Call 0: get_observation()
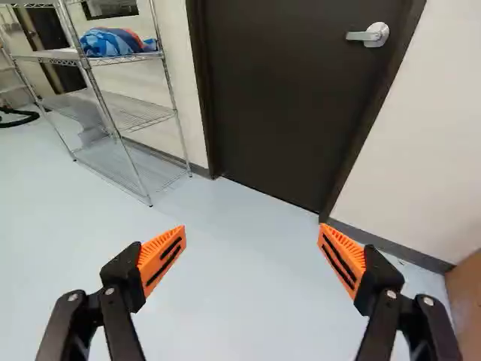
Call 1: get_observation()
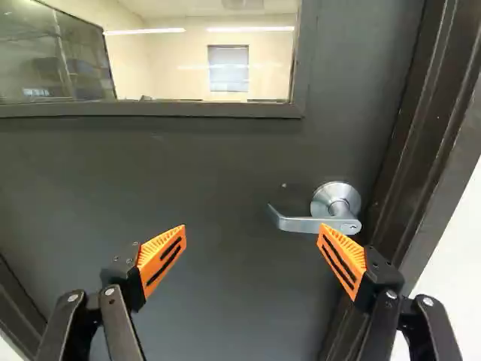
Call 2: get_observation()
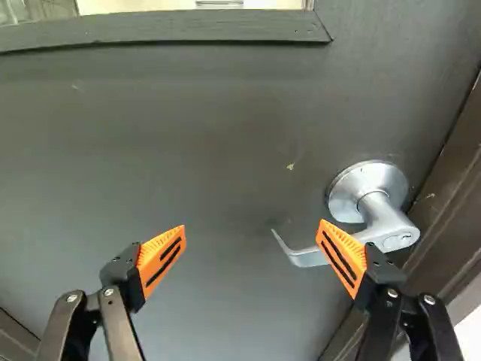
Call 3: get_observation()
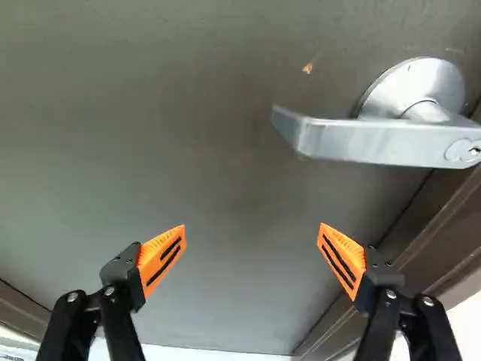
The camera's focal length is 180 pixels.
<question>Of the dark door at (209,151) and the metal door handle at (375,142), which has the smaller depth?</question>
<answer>the metal door handle</answer>
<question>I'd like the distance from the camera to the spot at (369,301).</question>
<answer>10.9 cm</answer>
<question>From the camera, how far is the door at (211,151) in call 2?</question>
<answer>20.2 cm</answer>
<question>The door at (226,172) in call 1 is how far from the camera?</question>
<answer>31.2 cm</answer>
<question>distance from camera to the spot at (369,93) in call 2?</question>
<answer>16.5 cm</answer>
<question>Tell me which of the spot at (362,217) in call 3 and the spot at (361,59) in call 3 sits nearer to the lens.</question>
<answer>the spot at (361,59) in call 3</answer>
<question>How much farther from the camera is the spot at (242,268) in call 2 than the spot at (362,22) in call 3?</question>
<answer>17.1 cm</answer>
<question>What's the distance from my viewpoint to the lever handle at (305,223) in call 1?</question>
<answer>26.0 cm</answer>
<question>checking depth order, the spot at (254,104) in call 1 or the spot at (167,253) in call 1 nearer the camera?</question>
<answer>the spot at (167,253) in call 1</answer>
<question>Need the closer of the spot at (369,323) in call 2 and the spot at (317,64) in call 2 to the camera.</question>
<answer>the spot at (369,323) in call 2</answer>
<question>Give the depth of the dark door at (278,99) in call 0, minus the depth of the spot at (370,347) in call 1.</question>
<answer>88.4 cm</answer>
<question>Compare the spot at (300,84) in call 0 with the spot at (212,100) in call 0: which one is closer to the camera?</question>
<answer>the spot at (300,84) in call 0</answer>
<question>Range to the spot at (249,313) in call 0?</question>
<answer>77.8 cm</answer>
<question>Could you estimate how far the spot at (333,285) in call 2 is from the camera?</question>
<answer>30.4 cm</answer>
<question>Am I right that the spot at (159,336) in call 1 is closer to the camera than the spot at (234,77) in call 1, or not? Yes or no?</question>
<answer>no</answer>
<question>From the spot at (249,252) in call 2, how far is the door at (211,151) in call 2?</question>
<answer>16.7 cm</answer>
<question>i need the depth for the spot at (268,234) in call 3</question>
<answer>27.2 cm</answer>
